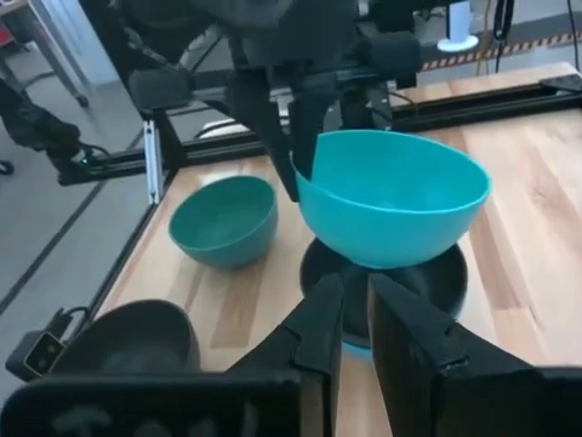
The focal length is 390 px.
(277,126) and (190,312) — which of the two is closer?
(277,126)

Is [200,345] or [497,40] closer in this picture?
[200,345]

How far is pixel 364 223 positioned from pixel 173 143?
604mm

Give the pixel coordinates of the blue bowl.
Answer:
(344, 347)

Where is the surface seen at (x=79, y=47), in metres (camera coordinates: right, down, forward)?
(-2.001, -1.617, 3.836)

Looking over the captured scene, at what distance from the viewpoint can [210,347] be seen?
45.5cm

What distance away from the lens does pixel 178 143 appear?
0.775 m

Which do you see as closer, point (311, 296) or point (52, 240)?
point (311, 296)

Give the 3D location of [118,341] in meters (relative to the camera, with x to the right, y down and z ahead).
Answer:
(-0.186, 0.133, 0.433)

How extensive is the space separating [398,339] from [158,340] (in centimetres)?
41.0

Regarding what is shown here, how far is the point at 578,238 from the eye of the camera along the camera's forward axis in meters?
0.431

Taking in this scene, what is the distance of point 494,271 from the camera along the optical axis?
0.429m

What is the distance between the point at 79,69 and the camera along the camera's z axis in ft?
12.886

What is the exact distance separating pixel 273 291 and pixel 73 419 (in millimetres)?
462

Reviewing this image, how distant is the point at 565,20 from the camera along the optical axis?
2.942 m

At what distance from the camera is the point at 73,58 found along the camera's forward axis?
3868mm

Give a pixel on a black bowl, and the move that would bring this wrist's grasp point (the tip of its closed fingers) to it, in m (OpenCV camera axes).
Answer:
(450, 282), offset (0.130, 0.040, 0.245)

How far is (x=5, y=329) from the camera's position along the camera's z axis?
1845mm

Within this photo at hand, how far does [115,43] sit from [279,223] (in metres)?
0.398
